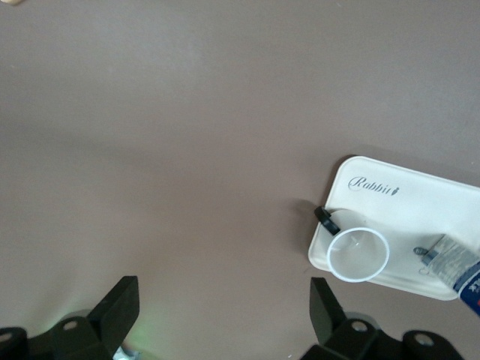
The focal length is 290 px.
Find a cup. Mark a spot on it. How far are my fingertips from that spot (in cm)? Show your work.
Where the fingertips would meet: pixel (224, 293), depth ≈ 16.4 cm
Cup: pixel (358, 249), depth ≈ 52.7 cm
Ahead = object depth − fingertip depth = 52.7 − 16.4 = 36.3 cm
Right of the fingertips ≈ 22.2 cm
Down from the fingertips ≈ 5.8 cm
Total distance = √(ahead² + right² + down²) = √(36.3² + 22.2² + 5.8²) = 42.9 cm
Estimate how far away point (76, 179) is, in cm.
52.8
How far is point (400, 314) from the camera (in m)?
0.57
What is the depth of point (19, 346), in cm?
9.8
